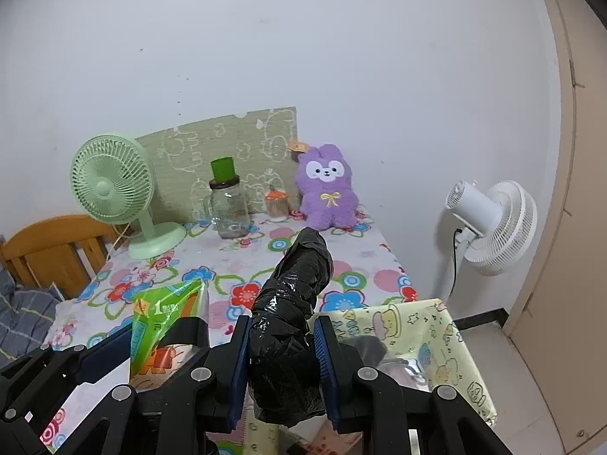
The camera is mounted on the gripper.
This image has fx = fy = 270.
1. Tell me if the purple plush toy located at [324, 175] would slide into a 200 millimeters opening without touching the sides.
Yes.
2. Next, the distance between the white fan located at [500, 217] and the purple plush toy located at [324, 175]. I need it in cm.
Around 49.9 centimeters.
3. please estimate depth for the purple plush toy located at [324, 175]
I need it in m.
Around 0.590 meters.
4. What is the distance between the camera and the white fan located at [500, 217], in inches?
Around 20.7 inches.
